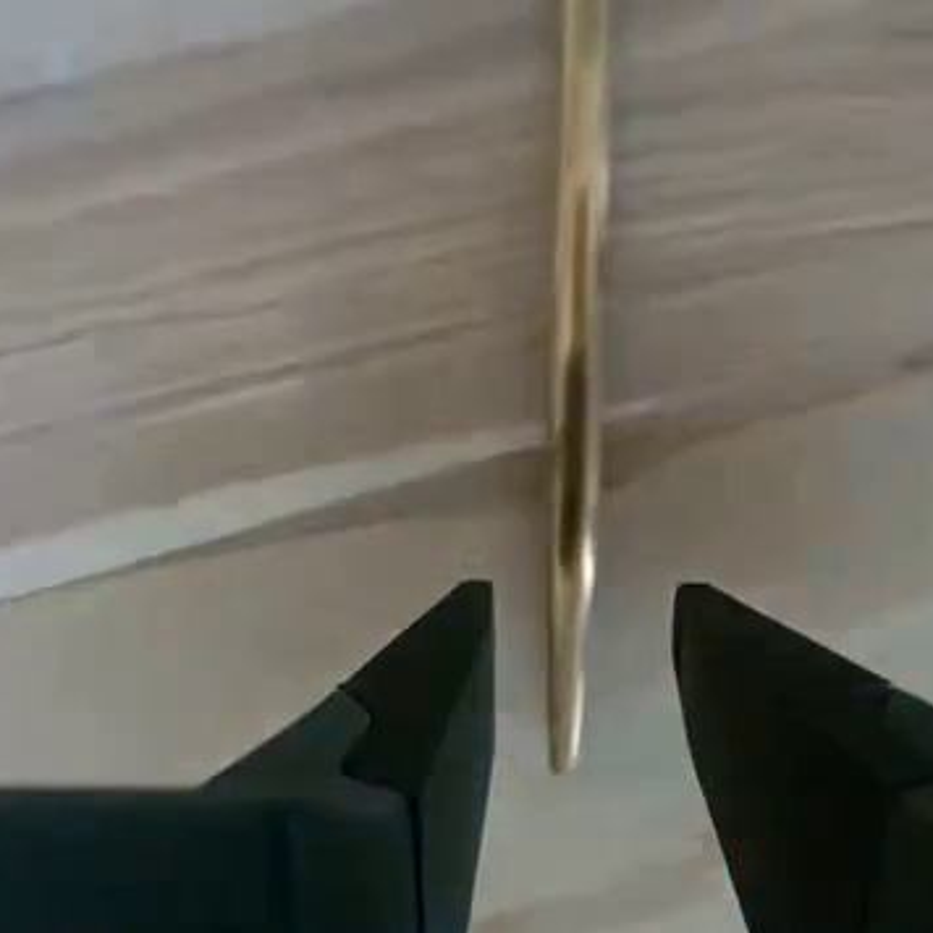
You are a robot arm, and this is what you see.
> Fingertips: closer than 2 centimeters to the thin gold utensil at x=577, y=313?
nope
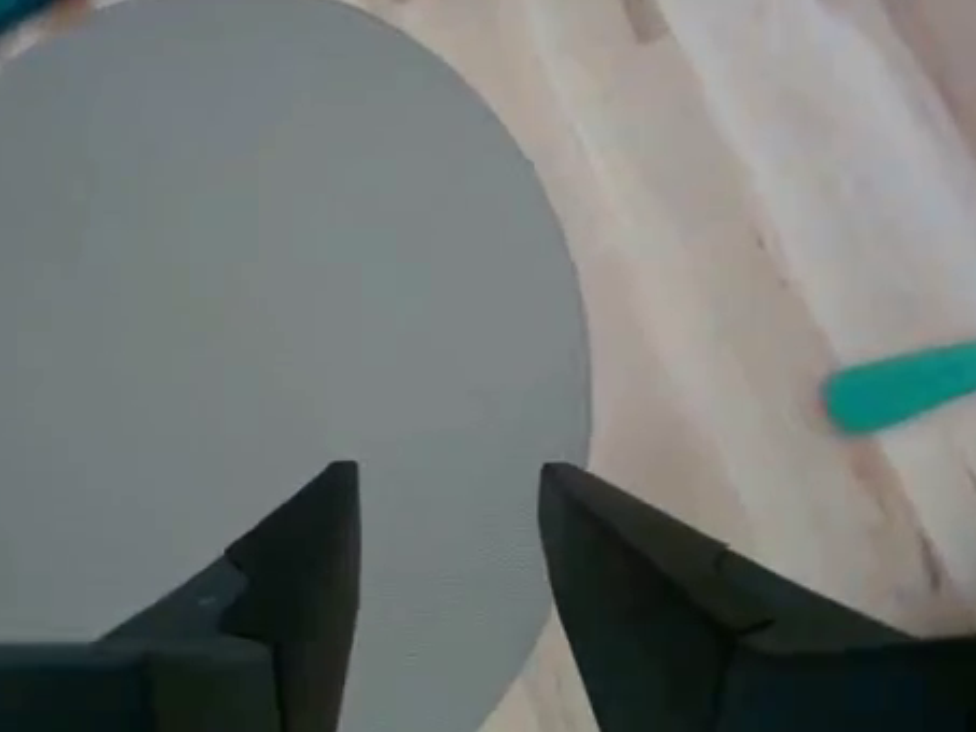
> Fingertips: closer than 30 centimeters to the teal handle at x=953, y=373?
yep
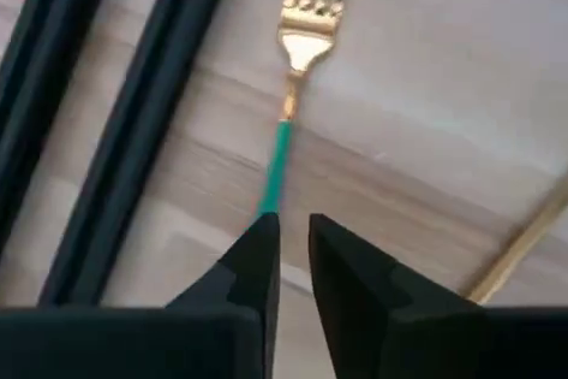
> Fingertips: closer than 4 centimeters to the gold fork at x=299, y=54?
nope
